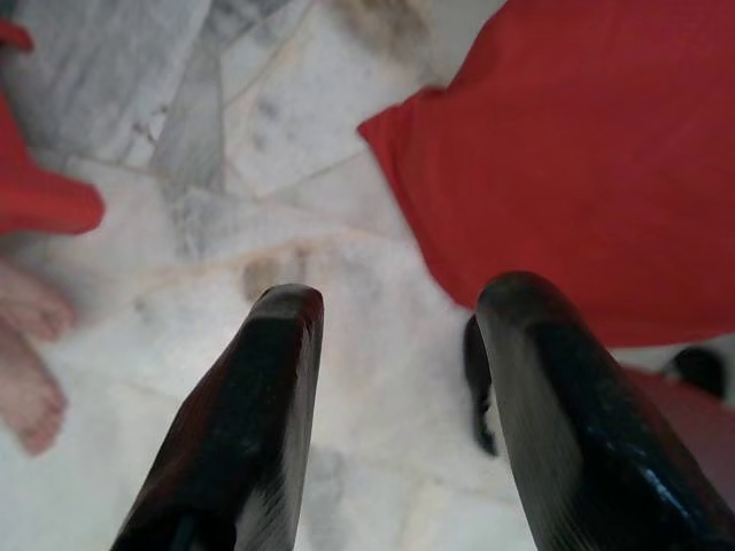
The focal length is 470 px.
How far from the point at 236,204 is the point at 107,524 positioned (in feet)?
1.678

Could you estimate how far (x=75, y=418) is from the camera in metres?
0.691

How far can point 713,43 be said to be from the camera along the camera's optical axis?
280 millimetres

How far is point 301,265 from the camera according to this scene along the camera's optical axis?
656 mm

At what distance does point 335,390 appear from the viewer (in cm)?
65.2

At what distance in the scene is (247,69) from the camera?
66.5 centimetres

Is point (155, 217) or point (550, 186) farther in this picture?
point (155, 217)

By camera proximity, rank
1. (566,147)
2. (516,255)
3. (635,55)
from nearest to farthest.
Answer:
1. (635,55)
2. (566,147)
3. (516,255)

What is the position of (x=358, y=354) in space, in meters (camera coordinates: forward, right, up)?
(0.649, -0.019, -0.107)

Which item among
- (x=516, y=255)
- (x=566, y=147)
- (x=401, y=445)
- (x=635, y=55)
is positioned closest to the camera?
(x=635, y=55)

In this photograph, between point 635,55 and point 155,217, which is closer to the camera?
point 635,55

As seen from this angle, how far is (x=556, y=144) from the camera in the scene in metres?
0.382

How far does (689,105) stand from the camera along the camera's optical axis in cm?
30.0

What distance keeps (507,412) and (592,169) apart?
336 millimetres

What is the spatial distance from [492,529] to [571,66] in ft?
1.901

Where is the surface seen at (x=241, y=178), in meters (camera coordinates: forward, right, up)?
(0.665, -0.187, 0.141)

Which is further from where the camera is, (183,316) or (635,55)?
(183,316)

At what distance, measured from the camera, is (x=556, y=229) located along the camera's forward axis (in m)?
0.415

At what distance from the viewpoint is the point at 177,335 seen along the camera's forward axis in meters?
0.674

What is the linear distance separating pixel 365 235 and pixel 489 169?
0.237 meters

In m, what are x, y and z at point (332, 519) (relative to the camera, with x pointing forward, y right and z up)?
(0.654, -0.056, -0.341)

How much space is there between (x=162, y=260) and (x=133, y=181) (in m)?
0.124

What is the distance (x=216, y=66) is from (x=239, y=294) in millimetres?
333
